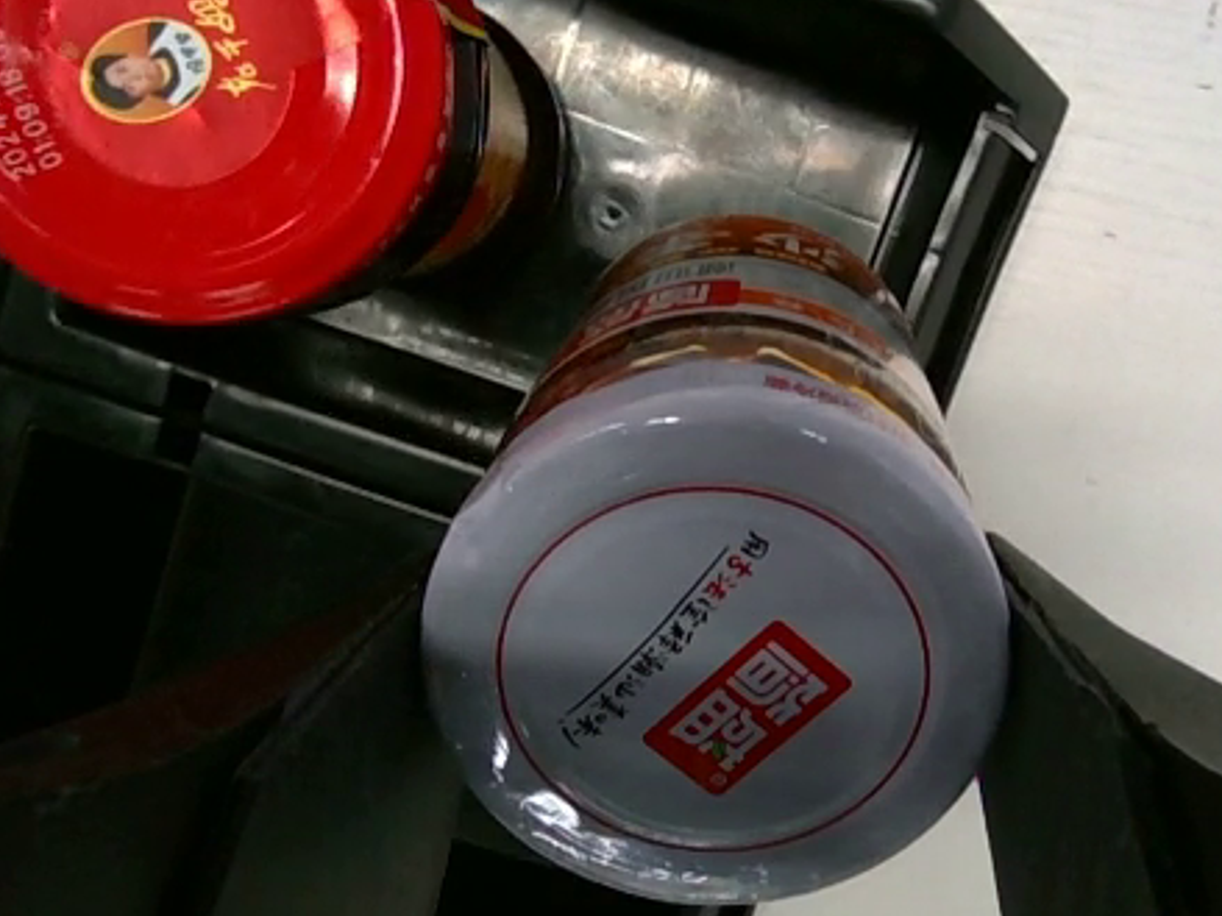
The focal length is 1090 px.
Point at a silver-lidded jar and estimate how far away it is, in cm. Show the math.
Location: (713, 625)
Edge pixels: (429, 676), (956, 479)
Span in the image = √((956 − 429)² + (676 − 479)²) = 563 px
True span ≈ 5.8 cm
Distance = focal length × true span ÷ span in the image = 1090 × 5.8 ÷ 563 = 11.2 cm
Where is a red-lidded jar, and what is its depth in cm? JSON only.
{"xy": [162, 40], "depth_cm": 12.9}
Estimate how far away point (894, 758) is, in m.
0.113
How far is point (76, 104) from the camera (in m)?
0.129
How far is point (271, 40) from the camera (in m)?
0.129
